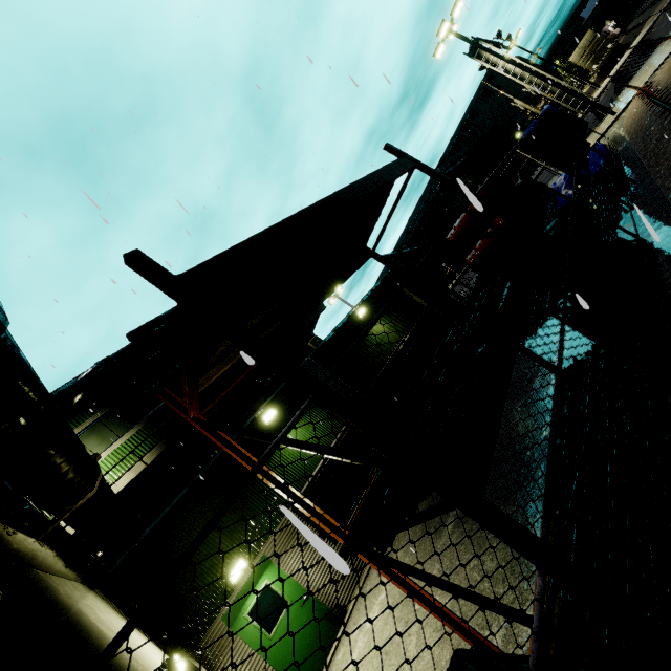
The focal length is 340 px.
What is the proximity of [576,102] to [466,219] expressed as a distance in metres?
21.0

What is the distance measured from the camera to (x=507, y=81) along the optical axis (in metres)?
58.6

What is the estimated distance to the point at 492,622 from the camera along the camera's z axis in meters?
4.12

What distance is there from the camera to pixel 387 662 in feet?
18.3

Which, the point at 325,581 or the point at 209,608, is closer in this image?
the point at 209,608

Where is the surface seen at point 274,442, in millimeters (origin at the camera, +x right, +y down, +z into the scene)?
(-333, 584, 1824)

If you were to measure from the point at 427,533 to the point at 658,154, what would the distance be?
11.6 meters

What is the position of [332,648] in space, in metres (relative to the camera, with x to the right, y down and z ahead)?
(-0.06, 7.20, 7.71)

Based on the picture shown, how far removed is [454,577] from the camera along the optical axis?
17.6 ft

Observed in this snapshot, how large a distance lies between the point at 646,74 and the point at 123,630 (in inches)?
1002

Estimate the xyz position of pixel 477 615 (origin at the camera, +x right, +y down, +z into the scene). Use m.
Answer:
(1.86, 3.68, 4.40)

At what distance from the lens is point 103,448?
16.0 meters

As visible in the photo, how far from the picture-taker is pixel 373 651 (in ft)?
20.2

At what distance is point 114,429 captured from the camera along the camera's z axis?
1667 cm

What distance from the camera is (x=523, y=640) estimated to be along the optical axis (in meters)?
3.59

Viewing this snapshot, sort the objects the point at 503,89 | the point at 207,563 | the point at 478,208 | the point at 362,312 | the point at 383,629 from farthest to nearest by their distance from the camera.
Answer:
1. the point at 503,89
2. the point at 362,312
3. the point at 207,563
4. the point at 383,629
5. the point at 478,208

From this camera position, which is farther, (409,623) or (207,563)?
(207,563)

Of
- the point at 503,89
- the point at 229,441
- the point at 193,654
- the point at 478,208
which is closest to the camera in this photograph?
the point at 478,208

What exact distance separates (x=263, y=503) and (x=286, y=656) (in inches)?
126

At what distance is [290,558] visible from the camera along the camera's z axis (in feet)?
28.3

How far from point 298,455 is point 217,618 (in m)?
4.14

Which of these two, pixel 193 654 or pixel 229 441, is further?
pixel 193 654

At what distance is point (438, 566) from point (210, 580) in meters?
5.41
